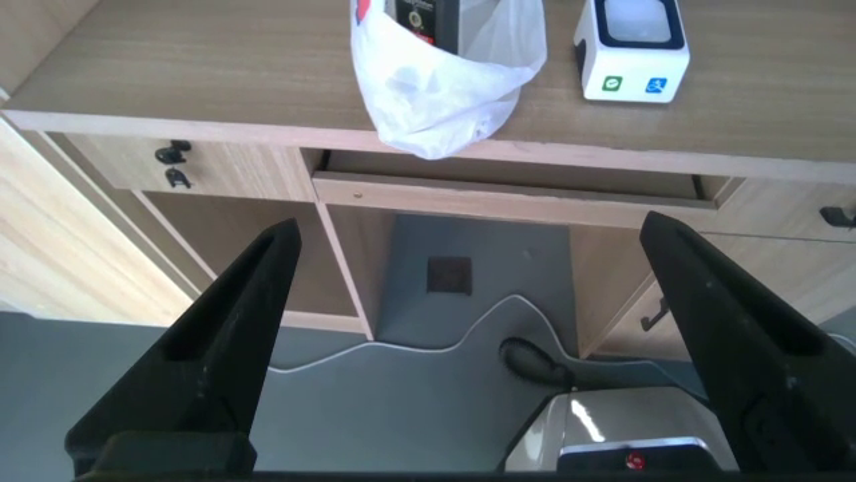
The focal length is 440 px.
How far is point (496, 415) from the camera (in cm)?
98.1
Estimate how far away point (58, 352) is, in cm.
109.5
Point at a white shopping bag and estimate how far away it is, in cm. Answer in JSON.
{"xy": [435, 81], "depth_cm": 37.7}
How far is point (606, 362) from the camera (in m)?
1.039
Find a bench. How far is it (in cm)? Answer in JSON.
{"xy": [201, 81], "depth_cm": 51.0}
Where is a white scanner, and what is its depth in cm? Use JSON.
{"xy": [635, 48], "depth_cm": 44.1}
